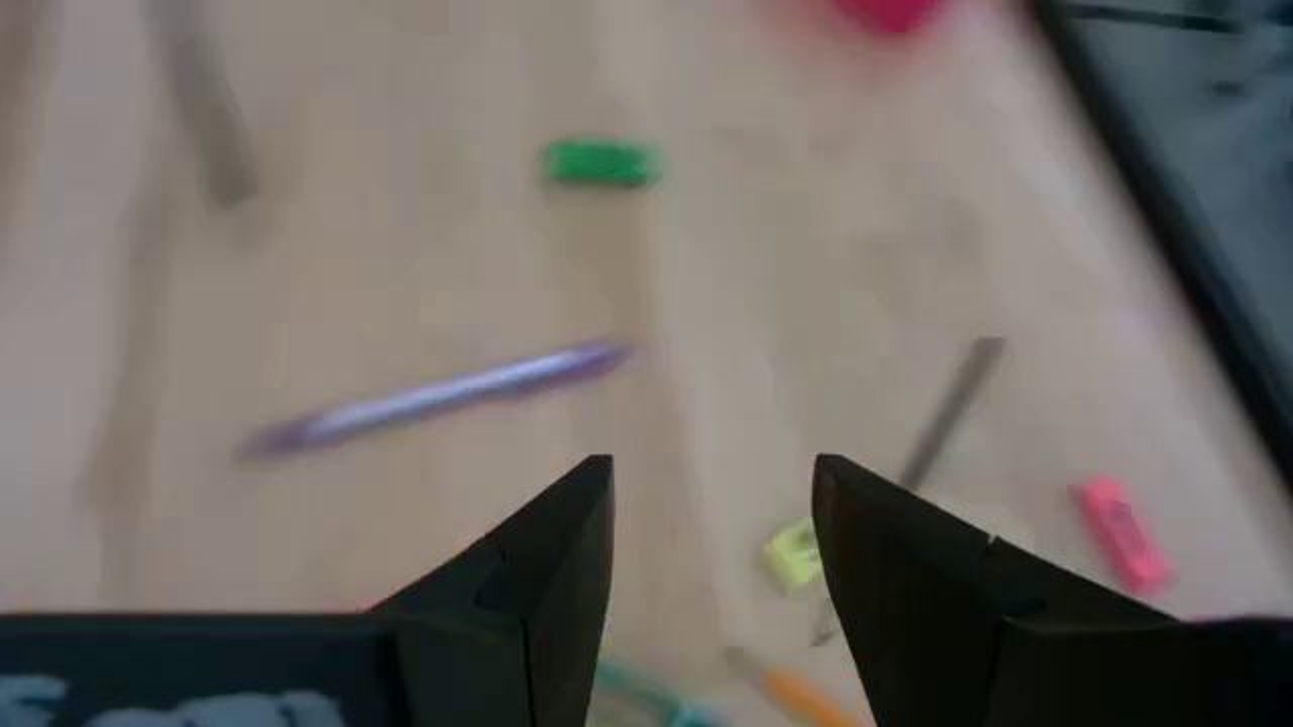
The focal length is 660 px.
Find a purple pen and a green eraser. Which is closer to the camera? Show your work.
Purple pen: at (590, 360), depth ≈ 25.5 cm
Green eraser: at (613, 162), depth ≈ 29.6 cm
Depths: 25.5 < 29.6
Closer: purple pen
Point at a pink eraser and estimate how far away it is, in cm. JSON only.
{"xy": [1138, 558], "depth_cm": 27.5}
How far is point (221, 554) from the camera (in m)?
0.202
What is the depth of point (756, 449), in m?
0.261
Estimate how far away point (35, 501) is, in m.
0.197
